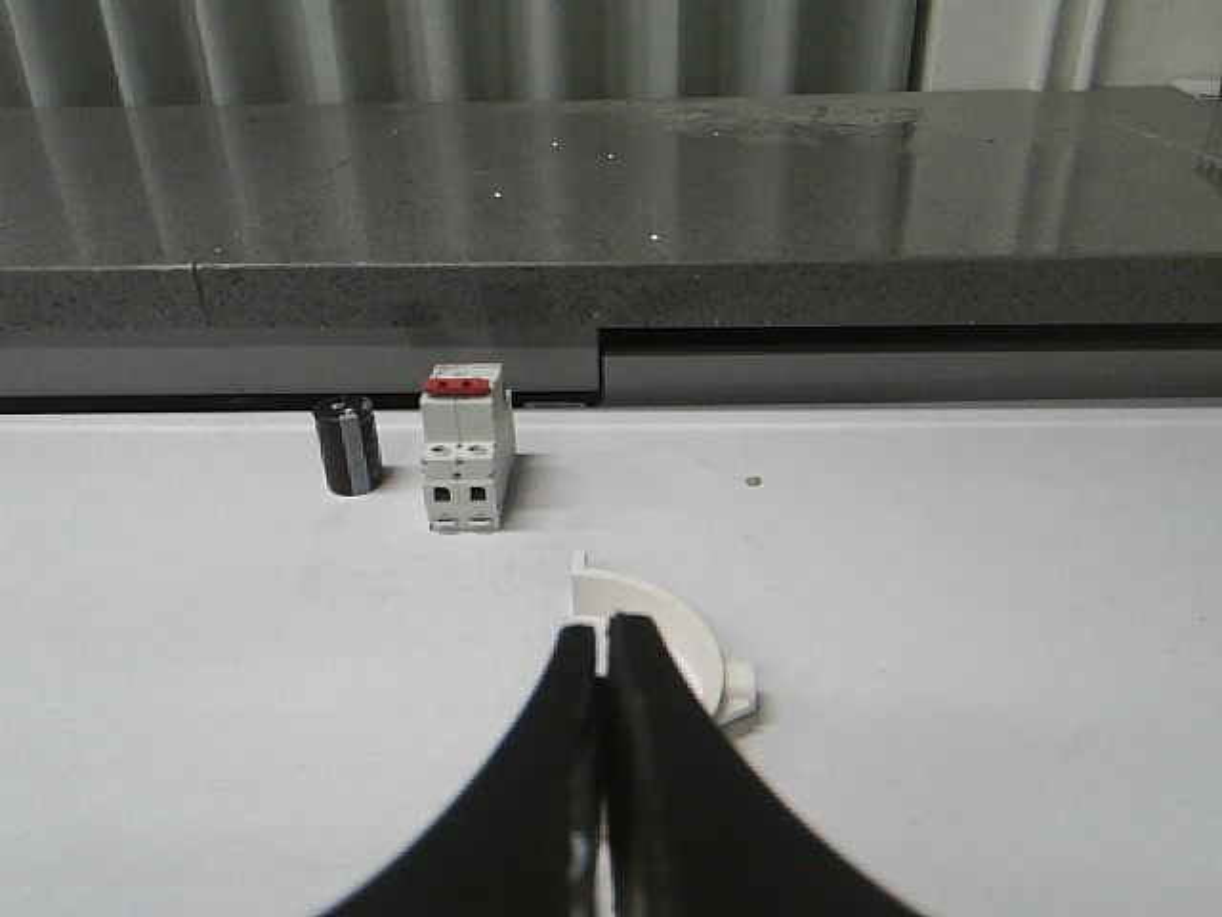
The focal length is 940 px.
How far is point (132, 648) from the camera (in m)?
0.40
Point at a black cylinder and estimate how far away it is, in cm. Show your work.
Pixel: (346, 425)
Edge pixels: (340, 395), (357, 493)
Size in the image = sqrt((357 - 340)^2 + (493 - 395)^2) = 99 px
Actual size ≈ 5.2 cm
Distance = focal length * actual size / size in the image = 940 * 5.2 / 99 = 49.4 cm
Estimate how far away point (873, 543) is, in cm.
45.0
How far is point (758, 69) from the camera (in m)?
1.05
